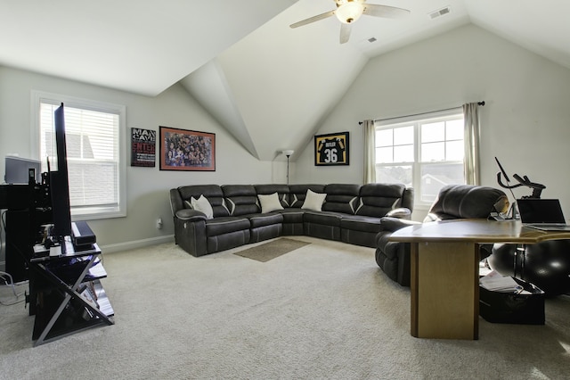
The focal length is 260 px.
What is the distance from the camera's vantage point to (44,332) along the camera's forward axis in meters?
1.75

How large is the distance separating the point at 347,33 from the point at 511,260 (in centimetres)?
290

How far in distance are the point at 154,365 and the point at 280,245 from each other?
8.93 feet

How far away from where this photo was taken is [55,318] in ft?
5.88

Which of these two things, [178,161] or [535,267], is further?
[178,161]

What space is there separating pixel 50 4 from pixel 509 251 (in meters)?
4.27

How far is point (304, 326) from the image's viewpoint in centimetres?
190

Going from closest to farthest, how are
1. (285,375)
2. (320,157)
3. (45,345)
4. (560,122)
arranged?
(285,375)
(45,345)
(560,122)
(320,157)

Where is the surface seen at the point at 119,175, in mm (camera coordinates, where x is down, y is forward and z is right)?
(-220, 3910, -2472)

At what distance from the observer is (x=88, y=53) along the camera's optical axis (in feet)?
8.87

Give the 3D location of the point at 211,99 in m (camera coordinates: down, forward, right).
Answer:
(-1.55, 4.47, -1.26)

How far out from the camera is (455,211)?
9.67 ft

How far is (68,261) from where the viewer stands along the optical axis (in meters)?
2.01

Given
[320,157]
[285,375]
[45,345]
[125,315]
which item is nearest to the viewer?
[285,375]

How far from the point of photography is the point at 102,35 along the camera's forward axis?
7.82 ft

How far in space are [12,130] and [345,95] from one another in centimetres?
530

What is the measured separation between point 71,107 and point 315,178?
4.52 metres

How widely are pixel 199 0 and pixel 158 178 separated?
9.82 ft

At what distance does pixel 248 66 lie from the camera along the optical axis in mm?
3869

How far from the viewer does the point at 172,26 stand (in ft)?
7.61

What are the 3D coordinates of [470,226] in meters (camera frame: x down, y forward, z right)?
(0.28, 2.00, 1.42)

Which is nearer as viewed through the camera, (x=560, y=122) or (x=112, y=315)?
(x=112, y=315)
